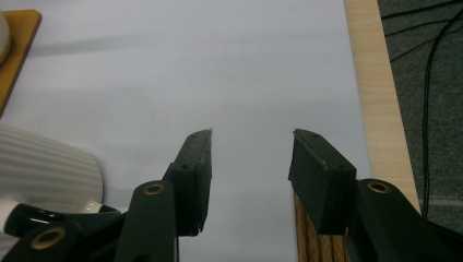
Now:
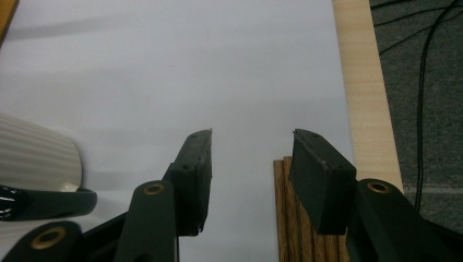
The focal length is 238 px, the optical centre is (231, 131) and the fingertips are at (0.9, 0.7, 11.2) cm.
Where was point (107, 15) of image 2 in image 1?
[126, 33]
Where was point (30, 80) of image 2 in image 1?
[51, 96]
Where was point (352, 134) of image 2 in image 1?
[367, 142]
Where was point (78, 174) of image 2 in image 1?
[99, 191]
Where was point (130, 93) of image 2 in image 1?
[148, 109]
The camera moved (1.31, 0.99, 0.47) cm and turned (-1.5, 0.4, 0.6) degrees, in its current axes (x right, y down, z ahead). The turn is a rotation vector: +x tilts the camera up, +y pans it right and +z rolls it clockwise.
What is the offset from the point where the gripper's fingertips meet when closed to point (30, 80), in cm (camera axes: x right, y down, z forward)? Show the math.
Match in image 1: (51, 96)
Lens distortion: small
Corrected for the turn = (51, 96) rotated by (1.5, -0.4, -0.6) degrees = (47, 91)
Shift in x = 47 - 30 = 17 px
Pixels from centre = 47 - 231 = -184 px
Depth = (focal length × move right - pixels from centre × move ahead) / shift = (238 × 1.31 - (-184) × 0.47) / 17 = (311.78 - (-86.48)) / 17 = 398.26 / 17 = 23.4 cm
Right of the camera ≈ -20.0 cm
Down from the camera ≈ -5.1 cm
Offset = (right, down, depth) - fingertips = (-20.0, -5.1, 23.4) - (0.9, 0.7, 11.2) = (-20.9, -5.8, 12.2) cm
Is that point where the fingertips would close? no
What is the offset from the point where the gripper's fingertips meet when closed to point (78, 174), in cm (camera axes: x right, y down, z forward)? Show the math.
Match in image 1: (99, 191)
Lens distortion: small
Corrected for the turn = (99, 191) rotated by (1.5, -0.4, -0.6) degrees = (98, 186)
Shift in x = 98 - 78 = 20 px
Pixels from centre = 98 - 231 = -133 px
Depth = (focal length × move right - pixels from centre × move ahead) / shift = (238 × 1.31 - (-133) × 0.47) / 20 = (311.78 - (-62.51)) / 20 = 374.29 / 20 = 18.7 cm
Right of the camera ≈ -12.2 cm
Down from the camera ≈ 3.4 cm
Offset = (right, down, depth) - fingertips = (-12.2, 3.4, 18.7) - (0.9, 0.7, 11.2) = (-13.1, 2.7, 7.5) cm
Is that point where the fingertips would close? no
